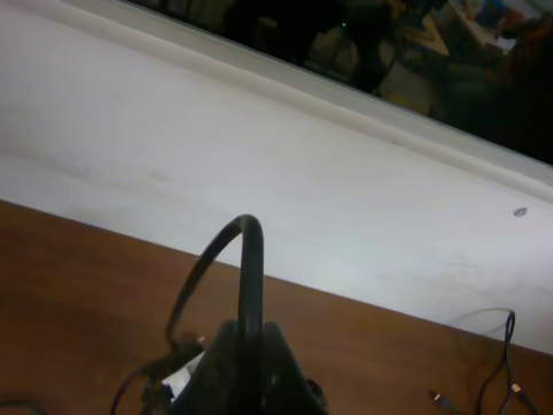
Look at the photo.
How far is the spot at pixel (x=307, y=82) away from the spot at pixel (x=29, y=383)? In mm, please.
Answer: 544 millimeters
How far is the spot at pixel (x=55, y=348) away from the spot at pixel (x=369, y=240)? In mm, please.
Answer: 516 millimeters
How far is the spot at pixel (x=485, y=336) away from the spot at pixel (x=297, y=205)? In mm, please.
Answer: 590 millimeters
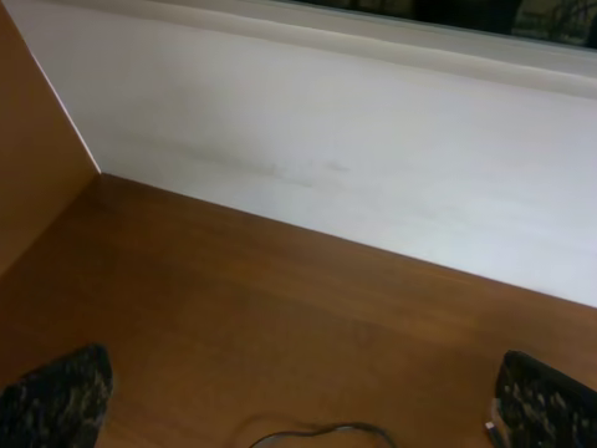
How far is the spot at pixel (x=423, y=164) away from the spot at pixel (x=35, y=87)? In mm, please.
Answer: 664 millimeters
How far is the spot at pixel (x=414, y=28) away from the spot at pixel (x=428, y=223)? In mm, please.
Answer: 304 millimeters
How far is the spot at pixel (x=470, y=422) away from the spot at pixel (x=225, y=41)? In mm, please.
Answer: 625 millimeters
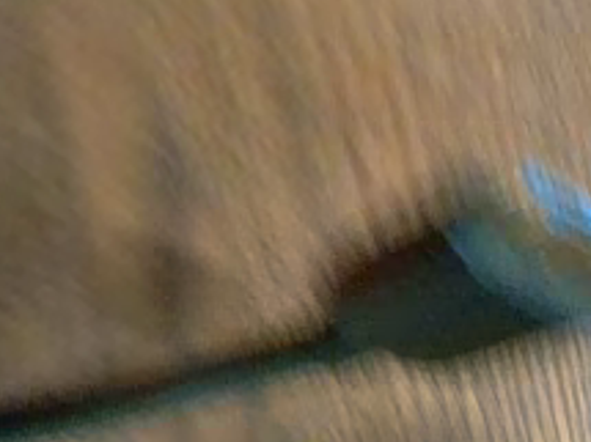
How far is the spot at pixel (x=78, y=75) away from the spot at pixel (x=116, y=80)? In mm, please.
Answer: 5 millimeters
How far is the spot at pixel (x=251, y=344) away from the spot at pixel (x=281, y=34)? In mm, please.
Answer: 47 millimeters
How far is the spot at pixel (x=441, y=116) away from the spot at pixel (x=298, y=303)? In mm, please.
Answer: 35 millimeters
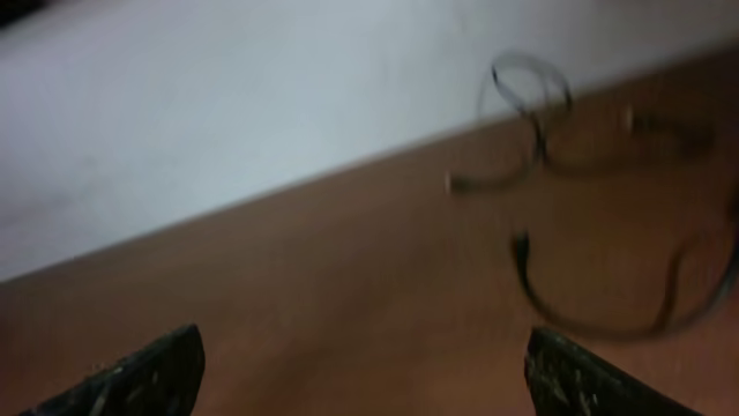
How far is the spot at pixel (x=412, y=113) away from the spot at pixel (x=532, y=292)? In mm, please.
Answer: 383 millimeters
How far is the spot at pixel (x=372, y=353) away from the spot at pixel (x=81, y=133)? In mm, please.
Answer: 633 millimeters
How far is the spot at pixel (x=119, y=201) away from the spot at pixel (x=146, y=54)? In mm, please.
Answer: 306 millimeters
